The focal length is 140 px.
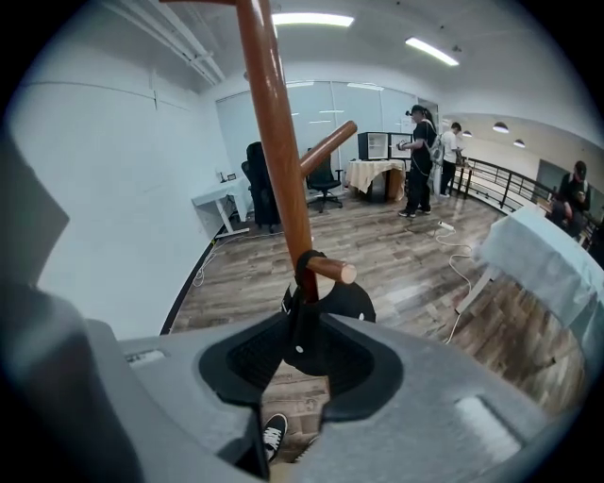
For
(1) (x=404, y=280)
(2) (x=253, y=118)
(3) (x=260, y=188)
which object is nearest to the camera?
(1) (x=404, y=280)

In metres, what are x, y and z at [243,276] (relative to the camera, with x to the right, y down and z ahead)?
(-0.598, 0.353, 1.335)

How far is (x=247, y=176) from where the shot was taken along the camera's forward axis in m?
1.521

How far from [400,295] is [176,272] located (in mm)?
2050

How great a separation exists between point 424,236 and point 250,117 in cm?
314.5

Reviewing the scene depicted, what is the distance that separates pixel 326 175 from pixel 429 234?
1.875 m

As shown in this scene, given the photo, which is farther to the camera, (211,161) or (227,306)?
(211,161)

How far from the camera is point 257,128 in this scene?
2.017 meters

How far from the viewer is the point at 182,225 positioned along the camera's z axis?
1.333 metres

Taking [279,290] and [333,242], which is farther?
[333,242]

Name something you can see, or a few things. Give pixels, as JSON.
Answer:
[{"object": "short peg", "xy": [330, 271]}, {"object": "red-brown wooden coat stand", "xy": [274, 132]}, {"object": "black cap", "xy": [346, 304]}]

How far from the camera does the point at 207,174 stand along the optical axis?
1865mm

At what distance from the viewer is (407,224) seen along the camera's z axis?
65.05 inches

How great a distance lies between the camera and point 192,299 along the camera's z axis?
3.821 ft

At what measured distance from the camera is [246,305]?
1062 millimetres

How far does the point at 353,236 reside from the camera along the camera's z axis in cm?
160.3

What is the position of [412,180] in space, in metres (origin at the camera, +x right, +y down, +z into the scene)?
(1.494, -0.830, 1.571)

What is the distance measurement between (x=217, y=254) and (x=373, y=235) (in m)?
1.984
